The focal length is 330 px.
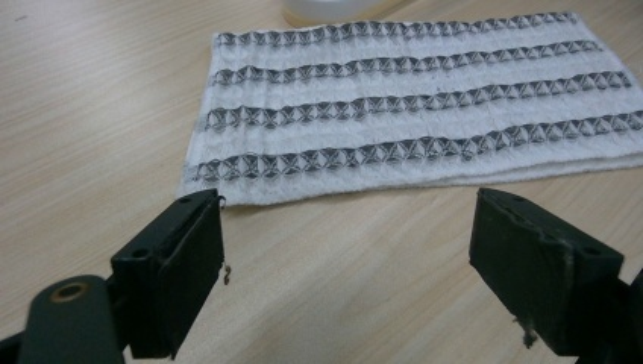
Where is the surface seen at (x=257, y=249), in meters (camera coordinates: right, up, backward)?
(-0.028, -0.029, -0.143)

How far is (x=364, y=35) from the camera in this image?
225 mm

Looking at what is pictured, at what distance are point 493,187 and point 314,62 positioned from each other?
5.15 inches

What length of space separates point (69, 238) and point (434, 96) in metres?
0.200

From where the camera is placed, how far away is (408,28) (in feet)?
0.761

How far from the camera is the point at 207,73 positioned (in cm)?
21.4

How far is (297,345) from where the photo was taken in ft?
0.398

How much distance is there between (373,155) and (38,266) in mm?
156

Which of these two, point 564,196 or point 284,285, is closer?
point 284,285

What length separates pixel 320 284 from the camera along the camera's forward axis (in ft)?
0.442

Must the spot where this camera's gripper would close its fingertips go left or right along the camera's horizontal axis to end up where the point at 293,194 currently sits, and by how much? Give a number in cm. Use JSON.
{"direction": "left", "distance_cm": 2.3}

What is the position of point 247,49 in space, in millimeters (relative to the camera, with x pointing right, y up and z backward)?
(-51, 91, -225)

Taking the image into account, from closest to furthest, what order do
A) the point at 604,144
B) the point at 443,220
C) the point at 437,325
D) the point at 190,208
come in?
the point at 190,208, the point at 437,325, the point at 443,220, the point at 604,144

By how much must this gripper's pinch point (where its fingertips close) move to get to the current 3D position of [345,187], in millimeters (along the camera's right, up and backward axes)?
(2, 5, -48)

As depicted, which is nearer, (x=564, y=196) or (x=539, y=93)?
(x=564, y=196)

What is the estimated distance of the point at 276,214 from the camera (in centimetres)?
15.3

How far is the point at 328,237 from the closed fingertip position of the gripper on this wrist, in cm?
3.8

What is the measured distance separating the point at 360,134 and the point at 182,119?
10.2 cm

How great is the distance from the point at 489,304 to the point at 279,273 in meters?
0.085

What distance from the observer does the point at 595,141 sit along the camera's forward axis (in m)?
0.177

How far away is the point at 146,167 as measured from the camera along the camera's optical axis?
16.8 centimetres

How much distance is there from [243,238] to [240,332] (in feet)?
0.128

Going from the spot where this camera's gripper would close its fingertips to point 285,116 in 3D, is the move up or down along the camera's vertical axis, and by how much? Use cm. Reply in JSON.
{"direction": "up", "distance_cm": 4.5}

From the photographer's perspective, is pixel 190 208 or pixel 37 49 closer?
pixel 190 208

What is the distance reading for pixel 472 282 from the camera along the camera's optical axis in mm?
136

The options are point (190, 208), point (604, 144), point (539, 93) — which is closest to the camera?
point (190, 208)

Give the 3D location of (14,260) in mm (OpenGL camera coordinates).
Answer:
(-129, -33, -138)
